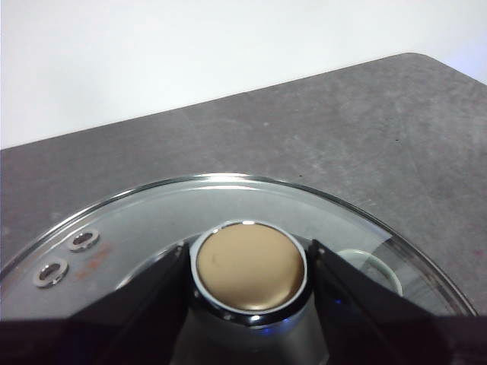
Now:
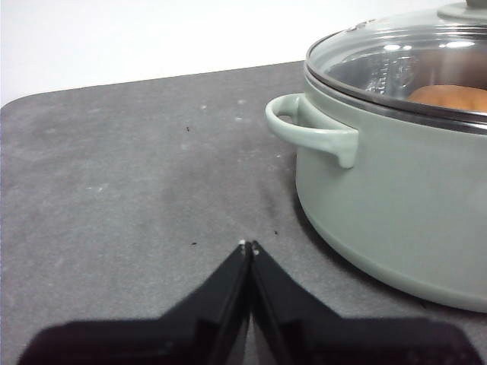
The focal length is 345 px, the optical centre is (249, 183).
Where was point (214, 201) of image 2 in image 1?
out of view
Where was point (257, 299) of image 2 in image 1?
on the gripper
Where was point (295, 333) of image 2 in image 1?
on the gripper
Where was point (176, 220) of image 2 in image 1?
out of view
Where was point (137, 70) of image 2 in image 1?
out of view
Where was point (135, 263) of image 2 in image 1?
out of view
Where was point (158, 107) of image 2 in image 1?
out of view
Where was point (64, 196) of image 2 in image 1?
out of view
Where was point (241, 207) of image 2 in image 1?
out of view
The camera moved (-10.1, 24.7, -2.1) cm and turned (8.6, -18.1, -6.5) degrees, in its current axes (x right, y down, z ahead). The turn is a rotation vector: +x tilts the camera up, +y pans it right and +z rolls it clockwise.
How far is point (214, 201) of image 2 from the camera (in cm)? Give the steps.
Match in image 1: out of view, so can't triangulate
Estimated depth ≈ 35.0 cm
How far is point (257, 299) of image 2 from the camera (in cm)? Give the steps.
Match in image 1: it moves with the camera, so can't triangulate
Estimated depth ≈ 10.1 cm
